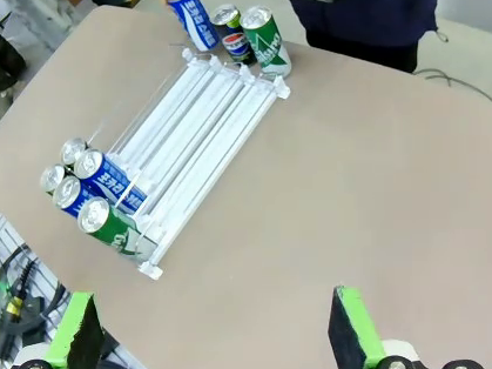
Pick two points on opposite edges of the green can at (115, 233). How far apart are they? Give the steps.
Actual size ≈ 4.8 cm
Endpoints: (109, 245), (126, 215)
Size in pixels = √((126 − 109)² + (245 − 215)²) = 34 px
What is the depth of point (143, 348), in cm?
58.5
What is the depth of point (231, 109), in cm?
73.6
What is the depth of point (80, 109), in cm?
92.1
